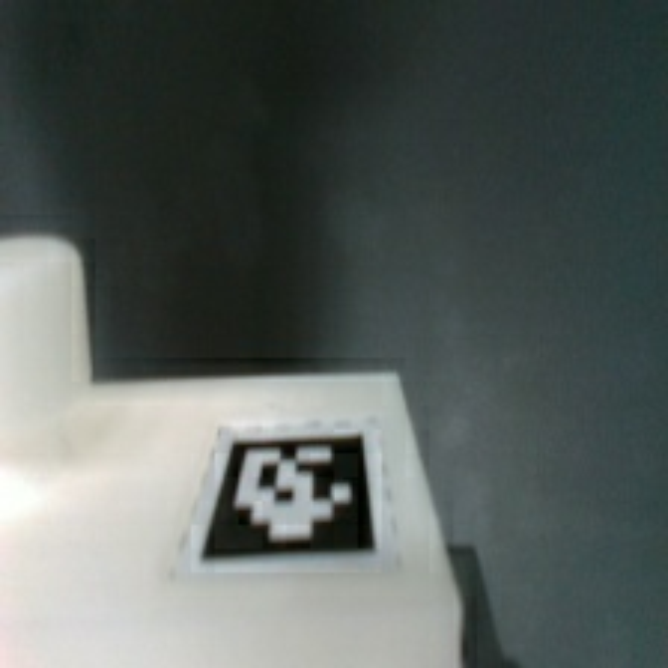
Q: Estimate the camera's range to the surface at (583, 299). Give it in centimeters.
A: About 13.8 centimeters
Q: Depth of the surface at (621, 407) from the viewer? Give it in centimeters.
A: About 14.8 centimeters
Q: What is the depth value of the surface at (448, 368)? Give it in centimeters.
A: About 14.1 centimeters
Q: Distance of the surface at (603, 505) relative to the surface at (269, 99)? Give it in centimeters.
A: About 12.9 centimeters
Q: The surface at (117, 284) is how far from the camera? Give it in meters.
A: About 0.128 meters
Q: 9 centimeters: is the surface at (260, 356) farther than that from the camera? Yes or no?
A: Yes
